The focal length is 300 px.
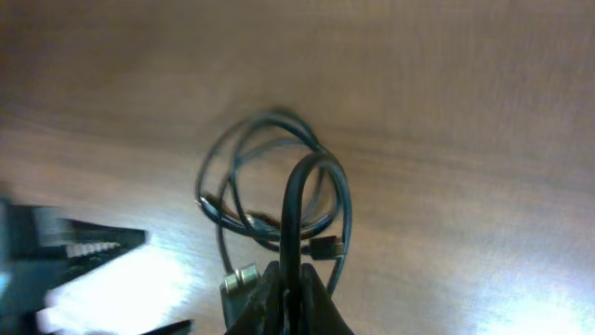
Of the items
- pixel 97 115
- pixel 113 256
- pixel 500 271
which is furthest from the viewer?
pixel 97 115

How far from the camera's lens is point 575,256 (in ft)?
0.923

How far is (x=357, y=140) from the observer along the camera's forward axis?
1.114ft

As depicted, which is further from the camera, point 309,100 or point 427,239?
point 309,100

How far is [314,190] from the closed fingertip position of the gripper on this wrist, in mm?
256

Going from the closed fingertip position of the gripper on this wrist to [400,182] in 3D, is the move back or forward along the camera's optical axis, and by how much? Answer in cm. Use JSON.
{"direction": "forward", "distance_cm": 23.2}

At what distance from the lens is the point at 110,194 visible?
0.441 metres

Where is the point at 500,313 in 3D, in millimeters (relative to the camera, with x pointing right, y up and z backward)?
(206, -146, -299)

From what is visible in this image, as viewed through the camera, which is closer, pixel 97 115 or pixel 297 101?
pixel 297 101

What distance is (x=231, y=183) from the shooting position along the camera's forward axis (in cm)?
38.4

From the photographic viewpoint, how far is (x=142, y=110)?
42.4 cm

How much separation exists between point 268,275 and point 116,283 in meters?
0.459

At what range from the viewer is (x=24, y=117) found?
19.38 inches

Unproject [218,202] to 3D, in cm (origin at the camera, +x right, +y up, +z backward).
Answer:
(-9.8, -4.5, -38.9)

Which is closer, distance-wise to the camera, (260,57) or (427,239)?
(427,239)

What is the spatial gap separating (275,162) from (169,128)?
6.34 inches

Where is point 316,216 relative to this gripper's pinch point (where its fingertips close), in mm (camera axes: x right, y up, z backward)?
(25, -22, -254)

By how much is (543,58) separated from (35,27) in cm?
69.9

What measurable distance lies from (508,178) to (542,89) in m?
0.091

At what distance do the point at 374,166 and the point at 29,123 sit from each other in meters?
0.550

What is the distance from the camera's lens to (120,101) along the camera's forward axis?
0.436 metres

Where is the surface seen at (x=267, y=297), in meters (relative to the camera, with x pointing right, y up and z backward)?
(-0.006, -0.030, -0.069)

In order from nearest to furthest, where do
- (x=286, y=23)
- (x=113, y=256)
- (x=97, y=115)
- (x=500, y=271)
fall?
(x=113, y=256)
(x=500, y=271)
(x=286, y=23)
(x=97, y=115)

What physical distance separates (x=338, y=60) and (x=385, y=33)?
0.187 ft

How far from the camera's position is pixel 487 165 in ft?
0.992

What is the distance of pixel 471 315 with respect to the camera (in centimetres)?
30.6

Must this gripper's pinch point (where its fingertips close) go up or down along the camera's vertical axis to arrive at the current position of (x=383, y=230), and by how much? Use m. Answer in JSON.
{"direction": "down", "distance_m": 0.034}
